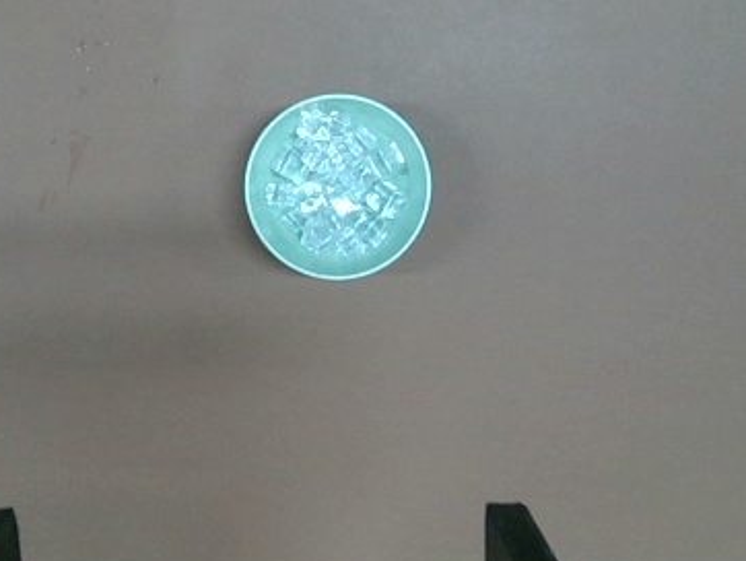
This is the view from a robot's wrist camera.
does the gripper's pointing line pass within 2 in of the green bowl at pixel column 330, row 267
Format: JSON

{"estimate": true}

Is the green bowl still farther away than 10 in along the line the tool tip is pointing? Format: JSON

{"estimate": true}

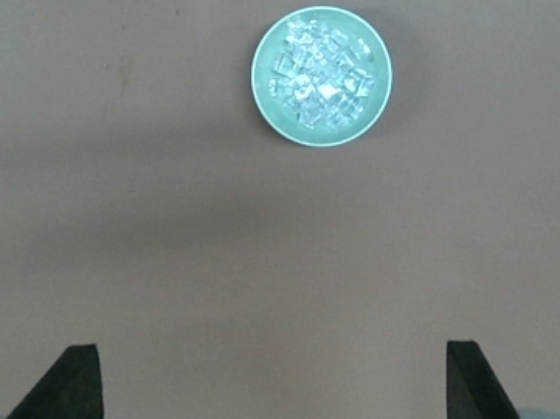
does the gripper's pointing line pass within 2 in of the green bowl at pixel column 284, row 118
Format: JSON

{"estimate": true}

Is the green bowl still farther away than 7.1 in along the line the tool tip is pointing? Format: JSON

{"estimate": true}

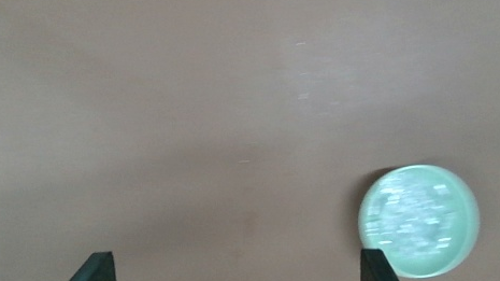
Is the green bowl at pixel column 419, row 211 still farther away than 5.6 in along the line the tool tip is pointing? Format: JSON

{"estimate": true}

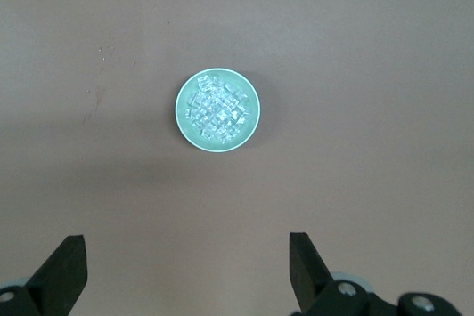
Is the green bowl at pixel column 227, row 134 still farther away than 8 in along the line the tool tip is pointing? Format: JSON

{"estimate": true}

